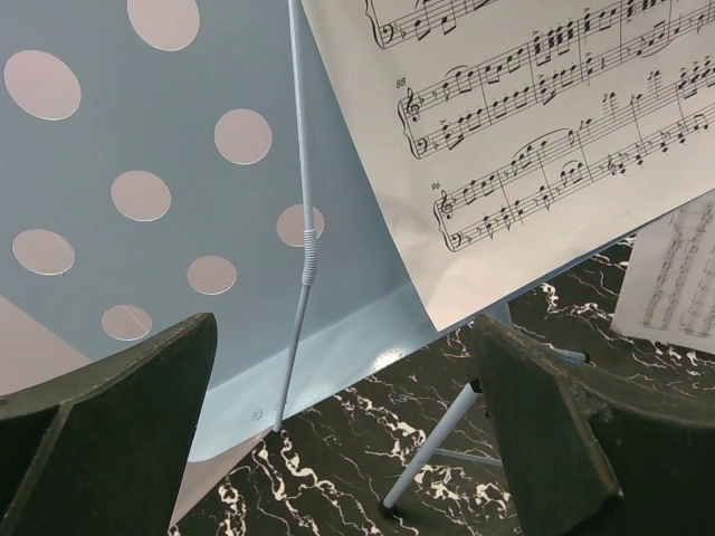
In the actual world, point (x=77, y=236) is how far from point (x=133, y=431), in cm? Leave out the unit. 9.6
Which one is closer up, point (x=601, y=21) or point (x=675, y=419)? point (x=675, y=419)
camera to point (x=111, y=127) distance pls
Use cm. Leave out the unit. 14.1
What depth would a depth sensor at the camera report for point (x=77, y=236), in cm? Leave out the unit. 15.8
